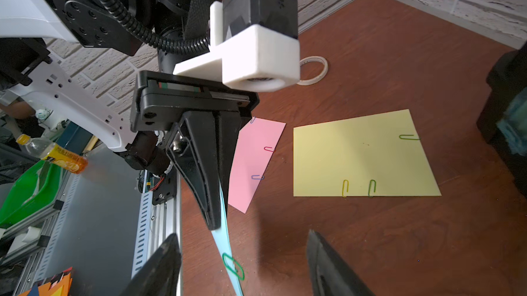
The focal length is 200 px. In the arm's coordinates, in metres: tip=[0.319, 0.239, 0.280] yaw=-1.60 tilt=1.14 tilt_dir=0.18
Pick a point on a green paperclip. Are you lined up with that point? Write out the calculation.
Green paperclip: pixel (224, 255)
Going straight down, the gripper lands at: (318, 275)
Gap right in the image ≈ -0.040 m
Gap up in the image ≈ 0.002 m
Image right, in the arm's axes = (cos(yaw), sin(yaw)) = (cos(-1.60), sin(-1.60)) = (-0.029, -1.000)
Image up, in the arm's axes = (-sin(yaw), cos(yaw)) = (1.000, -0.029)
Move = gap right × image right + gap up × image up = -0.040 × (-0.029, -1.000) + 0.002 × (1.000, -0.029) = (0.003, 0.040) m
Target = tip + move = (0.319, 0.239) + (0.003, 0.040) = (0.322, 0.279) m
Distance to move = √(0.003² + 0.040²) = 0.040 m
Lined up (within 0.02 m)? 0.040 ≥ 0.02, so no
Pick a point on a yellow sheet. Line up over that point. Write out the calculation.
Yellow sheet: pixel (357, 156)
Going straight down, the gripper lands at: (318, 275)
Gap right in the image ≈ 0.102 m
Gap up in the image ≈ 0.166 m
Image right, in the arm's axes = (cos(yaw), sin(yaw)) = (cos(-1.60), sin(-1.60)) = (-0.029, -1.000)
Image up, in the arm's axes = (-sin(yaw), cos(yaw)) = (1.000, -0.029)
Move = gap right × image right + gap up × image up = 0.102 × (-0.029, -1.000) + 0.166 × (1.000, -0.029) = (0.163, -0.107) m
Target = tip + move = (0.319, 0.239) + (0.163, -0.107) = (0.482, 0.132) m
Distance to move = √(0.163² + (-0.107)²) = 0.195 m
Lined up to begin with (within 0.02 m)? 0.195 ≥ 0.02, so no
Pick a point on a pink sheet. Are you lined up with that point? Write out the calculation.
Pink sheet: pixel (259, 134)
Going straight down, the gripper lands at: (318, 275)
Gap right in the image ≈ -0.086 m
Gap up in the image ≈ 0.268 m
Image right, in the arm's axes = (cos(yaw), sin(yaw)) = (cos(-1.60), sin(-1.60)) = (-0.029, -1.000)
Image up, in the arm's axes = (-sin(yaw), cos(yaw)) = (1.000, -0.029)
Move = gap right × image right + gap up × image up = -0.086 × (-0.029, -1.000) + 0.268 × (1.000, -0.029) = (0.270, 0.078) m
Target = tip + move = (0.319, 0.239) + (0.270, 0.078) = (0.589, 0.317) m
Distance to move = √(0.270² + 0.078²) = 0.281 m
Lined up (within 0.02 m)? 0.281 ≥ 0.02, so no
